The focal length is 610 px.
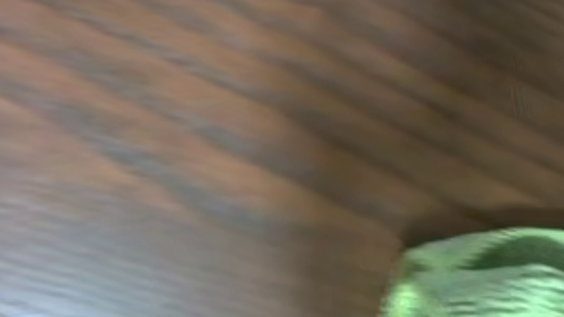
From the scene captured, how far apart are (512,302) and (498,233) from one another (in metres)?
0.023

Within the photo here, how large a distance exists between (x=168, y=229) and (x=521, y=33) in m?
0.125

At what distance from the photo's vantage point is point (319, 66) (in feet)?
0.617

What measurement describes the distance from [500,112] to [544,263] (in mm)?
50

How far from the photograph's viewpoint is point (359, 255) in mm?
183

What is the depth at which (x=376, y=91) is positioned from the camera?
18.8cm

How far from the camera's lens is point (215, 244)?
18.1cm

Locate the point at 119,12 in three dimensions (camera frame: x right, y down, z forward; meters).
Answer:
(-0.044, -0.040, 0.186)

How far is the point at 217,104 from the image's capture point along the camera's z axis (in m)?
0.185

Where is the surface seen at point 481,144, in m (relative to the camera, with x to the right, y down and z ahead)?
(0.063, -0.005, 0.189)

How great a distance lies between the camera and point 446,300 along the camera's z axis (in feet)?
0.568

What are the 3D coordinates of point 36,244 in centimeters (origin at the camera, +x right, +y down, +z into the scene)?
(-6.5, 2.4, 17.9)

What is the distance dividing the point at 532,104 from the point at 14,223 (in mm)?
157

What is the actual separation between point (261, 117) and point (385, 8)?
51mm

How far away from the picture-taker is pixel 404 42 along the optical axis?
7.49 inches

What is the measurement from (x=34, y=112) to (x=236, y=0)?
0.208ft

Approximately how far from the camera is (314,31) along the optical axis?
189 mm

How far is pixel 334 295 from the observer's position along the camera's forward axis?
7.17 inches
